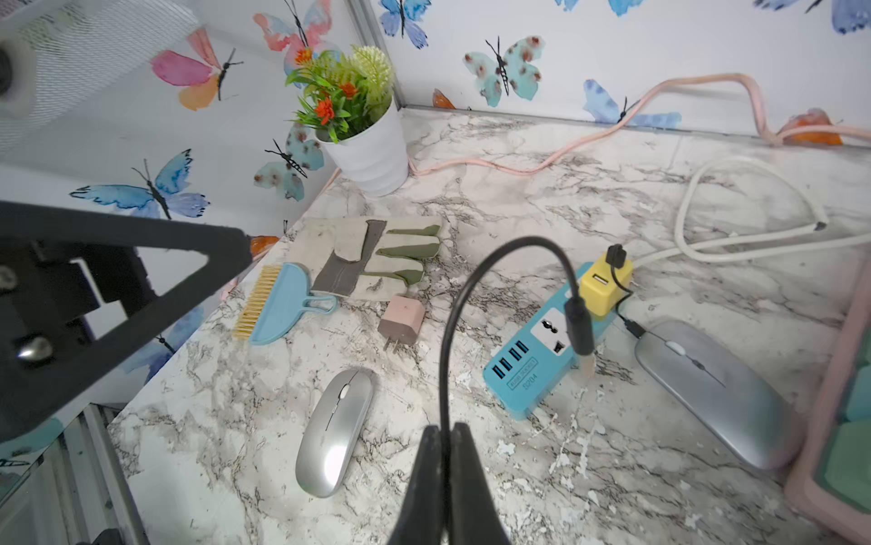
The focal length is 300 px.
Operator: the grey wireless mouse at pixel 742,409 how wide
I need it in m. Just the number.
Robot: 0.056
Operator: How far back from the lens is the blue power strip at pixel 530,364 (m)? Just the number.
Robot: 0.274
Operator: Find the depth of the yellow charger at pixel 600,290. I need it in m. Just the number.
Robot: 0.246
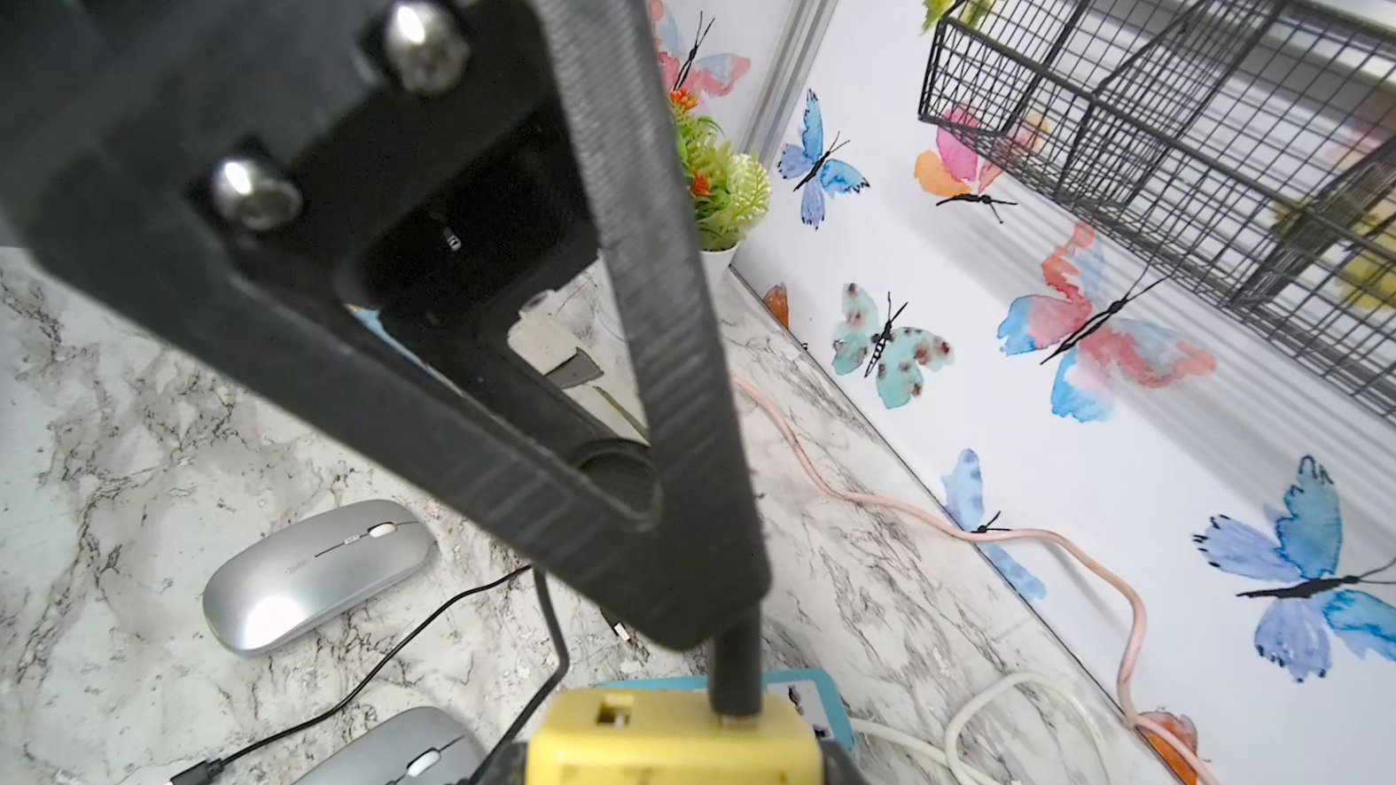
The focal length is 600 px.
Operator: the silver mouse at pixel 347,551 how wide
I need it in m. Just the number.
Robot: 0.055
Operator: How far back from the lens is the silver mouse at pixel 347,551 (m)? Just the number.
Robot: 0.329
